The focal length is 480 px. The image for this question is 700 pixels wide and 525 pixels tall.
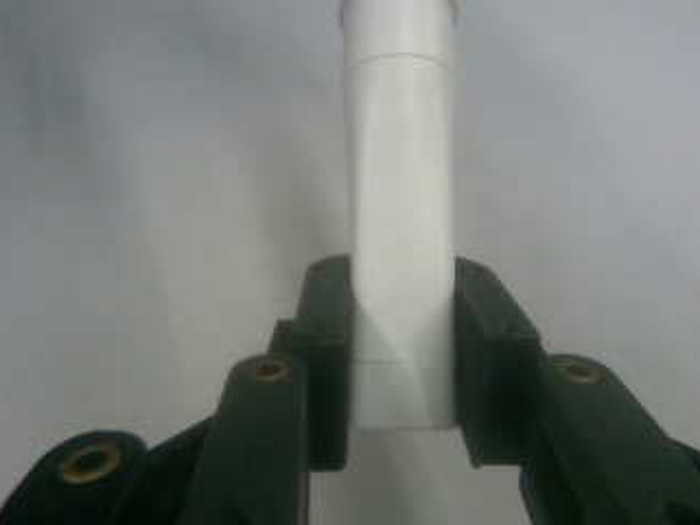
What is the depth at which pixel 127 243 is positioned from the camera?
0.561 feet

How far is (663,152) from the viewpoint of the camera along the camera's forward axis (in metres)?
0.194

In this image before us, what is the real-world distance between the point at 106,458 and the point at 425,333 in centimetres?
5.1

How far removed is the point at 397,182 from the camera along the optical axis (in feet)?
0.275

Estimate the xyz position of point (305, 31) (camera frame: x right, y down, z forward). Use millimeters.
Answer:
(-23, -118, 243)

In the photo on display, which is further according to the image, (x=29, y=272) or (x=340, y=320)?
(x=29, y=272)

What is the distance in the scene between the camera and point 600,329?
15.1 cm

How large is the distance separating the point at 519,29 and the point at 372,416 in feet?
0.763

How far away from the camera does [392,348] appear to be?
82 millimetres

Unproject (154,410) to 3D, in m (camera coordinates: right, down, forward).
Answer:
(-0.057, 0.043, 0.138)

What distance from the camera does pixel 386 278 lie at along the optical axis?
0.082 m

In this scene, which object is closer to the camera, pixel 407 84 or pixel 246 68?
pixel 407 84

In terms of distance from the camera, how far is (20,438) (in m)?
0.134

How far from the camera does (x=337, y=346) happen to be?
0.232ft

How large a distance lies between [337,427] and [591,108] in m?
0.199

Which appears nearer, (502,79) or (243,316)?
(243,316)
